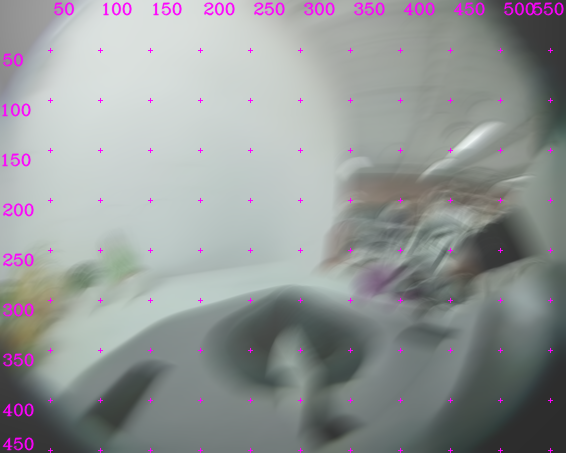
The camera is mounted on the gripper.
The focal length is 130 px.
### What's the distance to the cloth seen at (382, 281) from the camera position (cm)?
22.1 cm

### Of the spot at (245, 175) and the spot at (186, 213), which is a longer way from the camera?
the spot at (245, 175)

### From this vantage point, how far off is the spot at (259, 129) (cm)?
42.6 cm

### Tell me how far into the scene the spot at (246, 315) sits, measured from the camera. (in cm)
6.6 cm

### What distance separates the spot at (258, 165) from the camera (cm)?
45.3 cm

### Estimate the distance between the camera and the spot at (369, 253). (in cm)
305.5 cm

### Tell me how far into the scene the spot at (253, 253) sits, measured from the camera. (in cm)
48.6 cm

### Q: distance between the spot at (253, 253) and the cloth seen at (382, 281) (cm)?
41.1 cm

